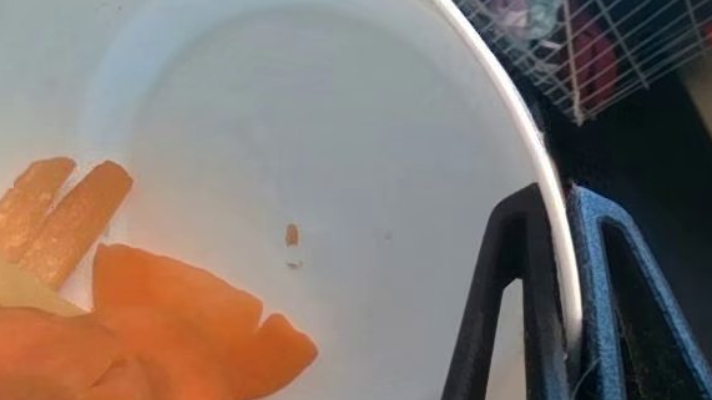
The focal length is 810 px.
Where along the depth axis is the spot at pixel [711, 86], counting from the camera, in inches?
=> 40.1
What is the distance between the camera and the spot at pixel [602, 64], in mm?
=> 941
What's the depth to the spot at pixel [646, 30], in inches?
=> 35.8
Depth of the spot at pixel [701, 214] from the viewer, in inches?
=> 36.4
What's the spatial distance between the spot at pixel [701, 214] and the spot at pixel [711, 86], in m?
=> 0.202
